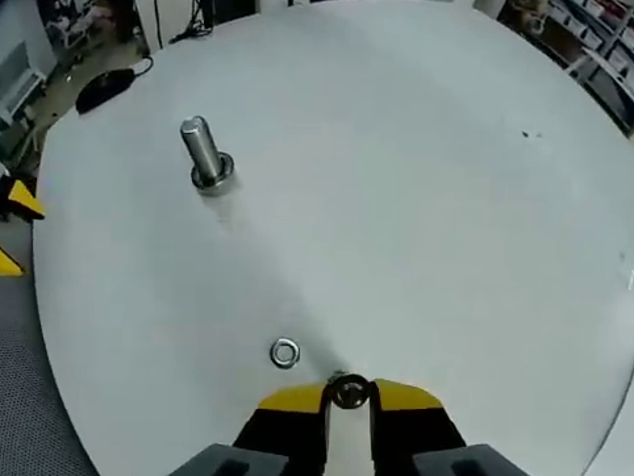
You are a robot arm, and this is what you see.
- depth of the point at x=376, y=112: 26 cm
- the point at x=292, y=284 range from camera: 18 cm
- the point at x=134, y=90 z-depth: 30 cm
